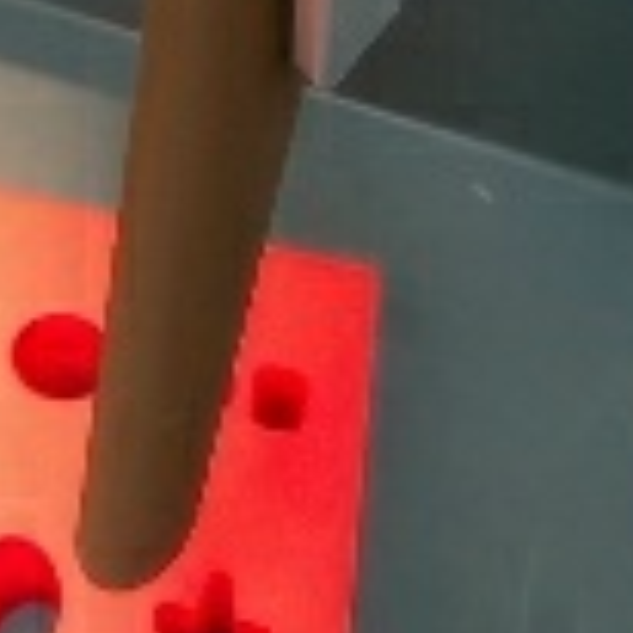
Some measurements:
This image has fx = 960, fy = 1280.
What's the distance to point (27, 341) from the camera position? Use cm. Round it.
~34 cm
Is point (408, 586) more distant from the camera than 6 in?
yes
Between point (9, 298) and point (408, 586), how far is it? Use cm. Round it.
~17 cm
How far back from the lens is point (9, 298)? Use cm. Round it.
~34 cm
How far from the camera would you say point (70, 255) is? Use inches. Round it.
~14 in
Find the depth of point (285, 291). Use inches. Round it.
~14 in
